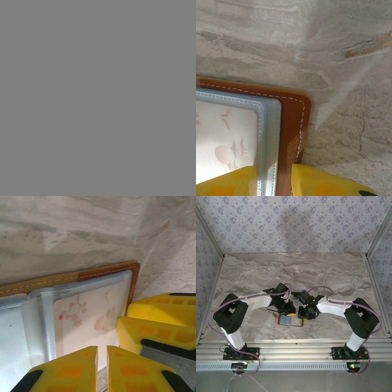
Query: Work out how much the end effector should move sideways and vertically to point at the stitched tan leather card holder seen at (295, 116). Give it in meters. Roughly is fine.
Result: 0.01 to the right, 0.03 up
